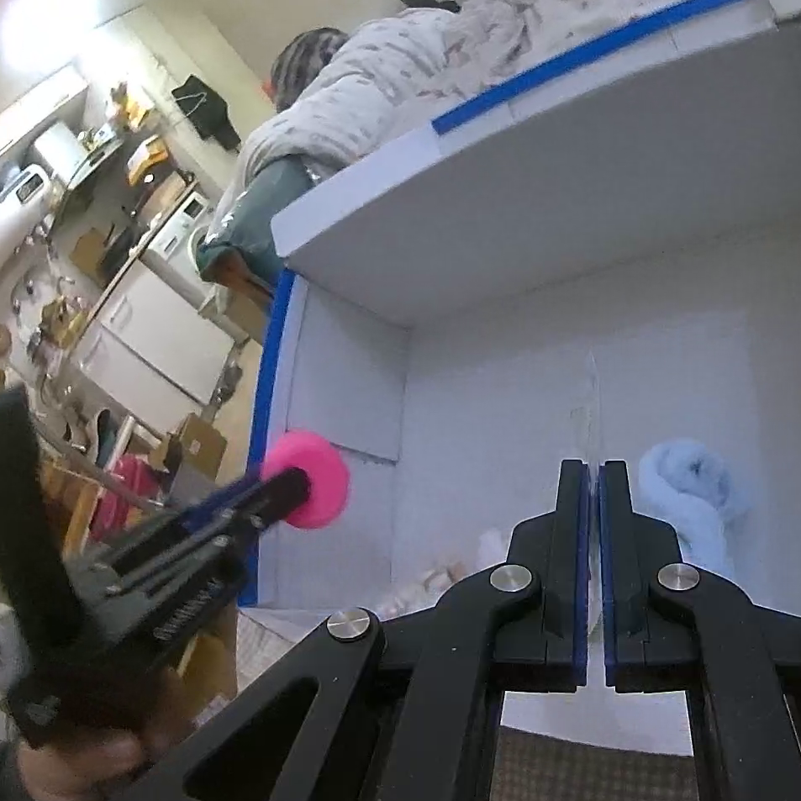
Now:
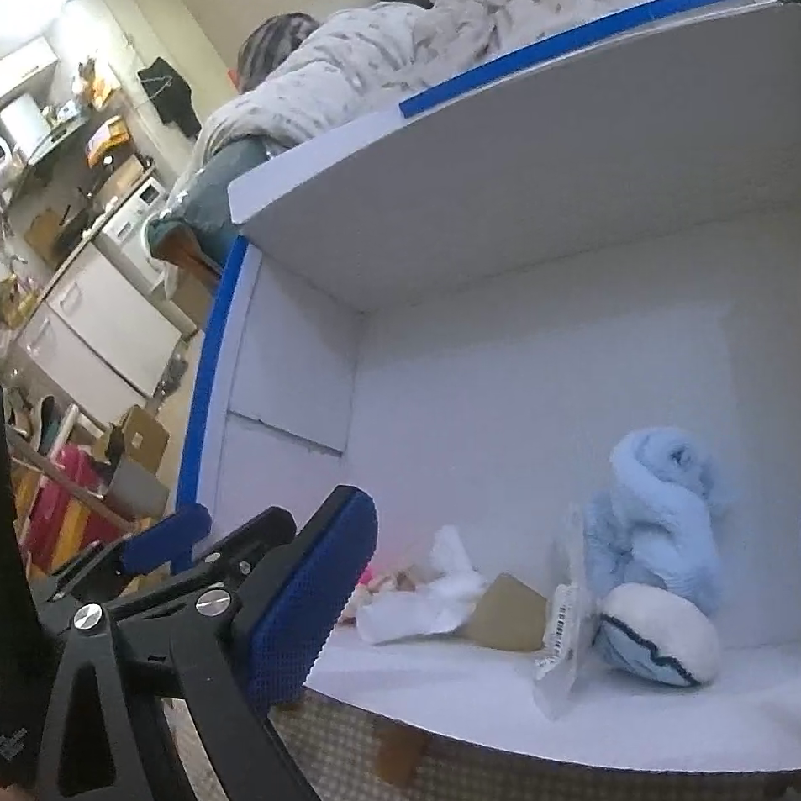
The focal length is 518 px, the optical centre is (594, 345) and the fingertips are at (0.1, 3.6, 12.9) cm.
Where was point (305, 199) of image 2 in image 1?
[347, 232]
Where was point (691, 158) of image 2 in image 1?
[706, 176]
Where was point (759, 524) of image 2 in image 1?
[772, 532]
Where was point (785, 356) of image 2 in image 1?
out of view
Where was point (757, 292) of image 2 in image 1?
[776, 303]
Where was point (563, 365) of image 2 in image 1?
[597, 377]
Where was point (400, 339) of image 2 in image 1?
[445, 354]
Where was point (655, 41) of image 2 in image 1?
[668, 68]
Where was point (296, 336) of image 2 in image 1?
[346, 357]
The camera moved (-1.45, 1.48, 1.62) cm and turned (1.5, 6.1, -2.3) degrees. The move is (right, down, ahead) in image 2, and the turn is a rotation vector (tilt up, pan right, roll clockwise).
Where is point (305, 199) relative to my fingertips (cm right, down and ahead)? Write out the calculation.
In image 1: (347, 232)
Lens distortion: too large to triangulate
Estimated depth ≈ 24.7 cm
Right of the camera ≈ -16.0 cm
Down from the camera ≈ -8.1 cm
From the fingertips = (right, down, depth) − fingertips = (-16.0, -8.1, 24.7) − (0.1, 3.6, 12.9) = (-16.1, -11.7, 11.8) cm
Is that point where the fingertips would close? no
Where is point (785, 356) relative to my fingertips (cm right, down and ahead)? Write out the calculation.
In image 1: out of view, so can't triangulate
Estimated depth ≈ 22.9 cm
Right of the camera ≈ 8.9 cm
Down from the camera ≈ 0.5 cm
From the fingertips = (right, down, depth) − fingertips = (8.9, 0.5, 22.9) − (0.1, 3.6, 12.9) = (8.8, -3.1, 10.0) cm
Is that point where the fingertips would close? no
